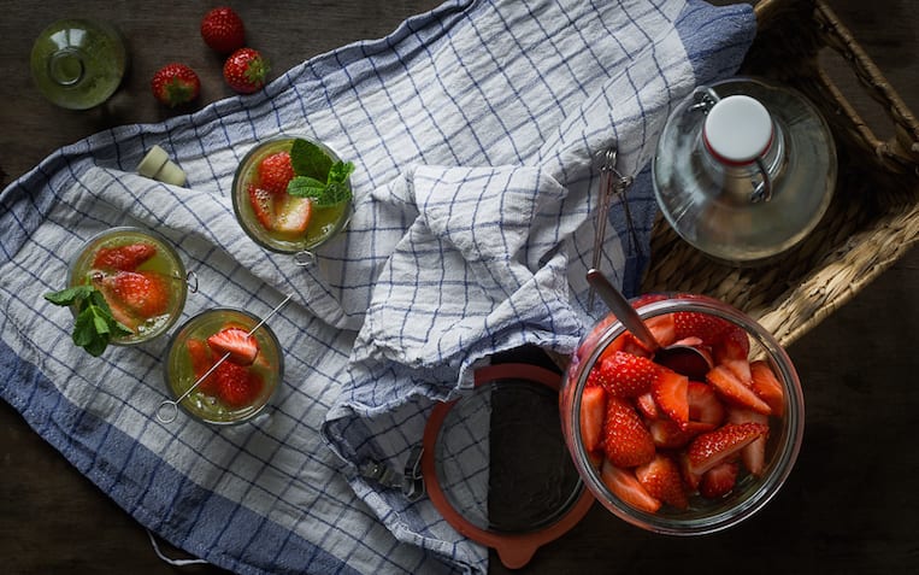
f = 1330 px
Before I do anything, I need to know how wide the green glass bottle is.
approximately 5.8 centimeters
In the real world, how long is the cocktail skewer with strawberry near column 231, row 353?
approximately 10.3 centimeters
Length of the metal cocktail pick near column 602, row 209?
approximately 8.8 centimeters
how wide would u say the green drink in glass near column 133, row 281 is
approximately 7.0 centimeters
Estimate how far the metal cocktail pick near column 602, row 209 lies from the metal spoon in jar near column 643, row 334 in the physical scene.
approximately 8.5 centimeters
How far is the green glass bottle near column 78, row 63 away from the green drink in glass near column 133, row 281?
approximately 13.9 centimeters
